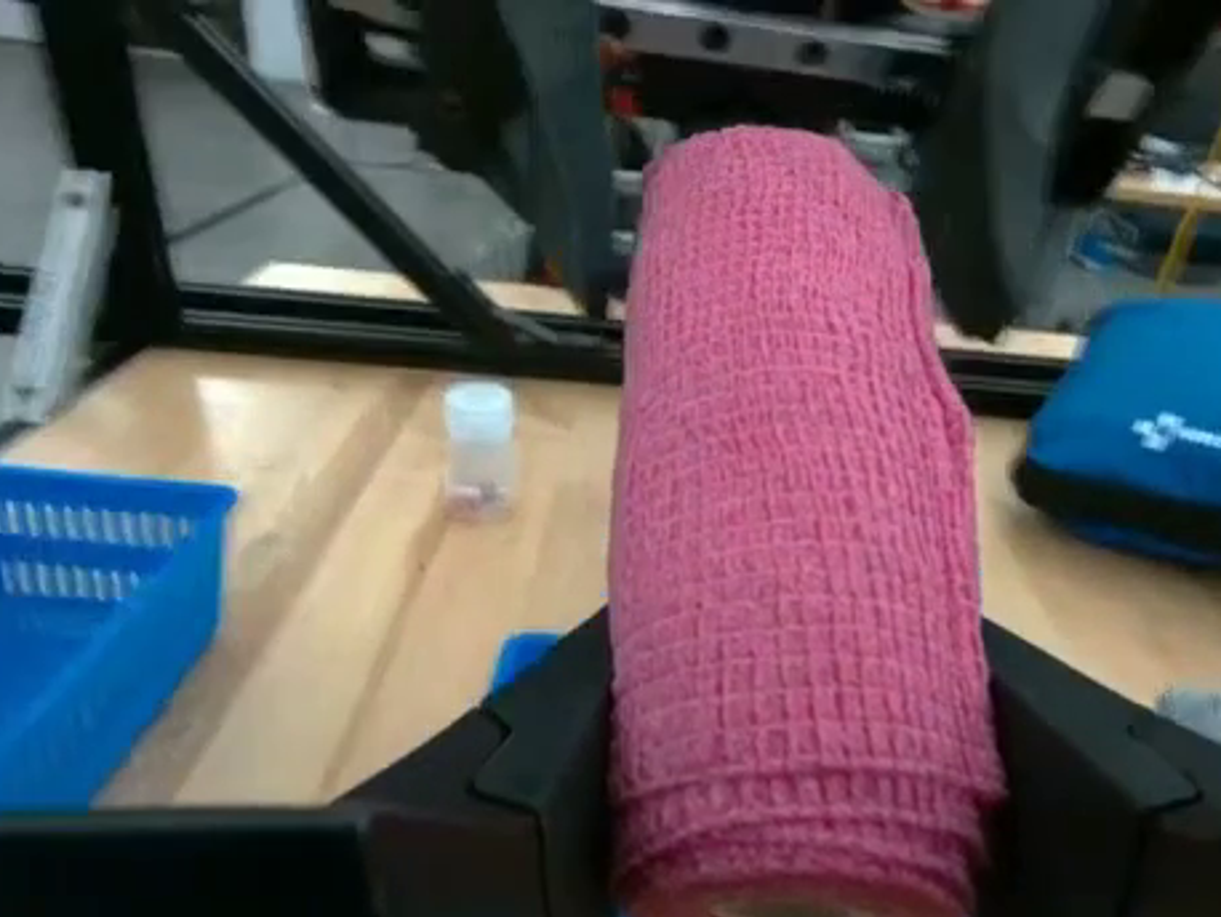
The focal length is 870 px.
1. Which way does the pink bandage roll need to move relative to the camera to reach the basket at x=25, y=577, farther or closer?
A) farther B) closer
A
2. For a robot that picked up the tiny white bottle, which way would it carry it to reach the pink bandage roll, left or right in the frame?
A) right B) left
A
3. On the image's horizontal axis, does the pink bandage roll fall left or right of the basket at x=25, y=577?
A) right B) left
A
